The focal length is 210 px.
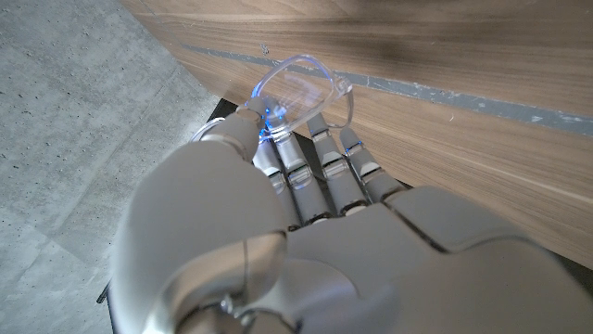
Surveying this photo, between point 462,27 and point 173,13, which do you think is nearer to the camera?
point 462,27

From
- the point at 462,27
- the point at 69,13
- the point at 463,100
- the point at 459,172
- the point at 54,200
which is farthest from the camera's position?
the point at 54,200

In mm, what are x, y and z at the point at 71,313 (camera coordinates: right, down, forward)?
(-910, 533, 853)

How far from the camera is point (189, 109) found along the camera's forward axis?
0.879m

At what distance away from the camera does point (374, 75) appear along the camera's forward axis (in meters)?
0.245

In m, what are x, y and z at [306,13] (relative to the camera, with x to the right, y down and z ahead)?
(0.016, -0.164, 0.232)

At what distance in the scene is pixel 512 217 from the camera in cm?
30.7

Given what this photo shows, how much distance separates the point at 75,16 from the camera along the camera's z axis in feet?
1.942

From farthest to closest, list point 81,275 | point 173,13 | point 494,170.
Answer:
point 81,275, point 173,13, point 494,170

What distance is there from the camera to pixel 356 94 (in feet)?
0.970

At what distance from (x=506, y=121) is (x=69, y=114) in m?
1.018

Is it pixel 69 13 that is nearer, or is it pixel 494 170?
pixel 494 170

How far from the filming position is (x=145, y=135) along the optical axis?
80.7cm

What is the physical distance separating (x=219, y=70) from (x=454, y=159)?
576 mm

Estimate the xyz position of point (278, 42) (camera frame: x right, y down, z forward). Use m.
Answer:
(-0.020, -0.178, 0.307)

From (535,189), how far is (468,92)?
151mm

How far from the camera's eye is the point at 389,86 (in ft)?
0.805

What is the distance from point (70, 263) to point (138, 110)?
0.598 m

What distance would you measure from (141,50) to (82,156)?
15.32 inches

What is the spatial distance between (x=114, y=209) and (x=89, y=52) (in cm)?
51.9

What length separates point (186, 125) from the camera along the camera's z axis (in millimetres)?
898

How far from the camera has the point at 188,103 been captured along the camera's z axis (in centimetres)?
86.9

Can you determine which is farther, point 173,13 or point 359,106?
point 173,13
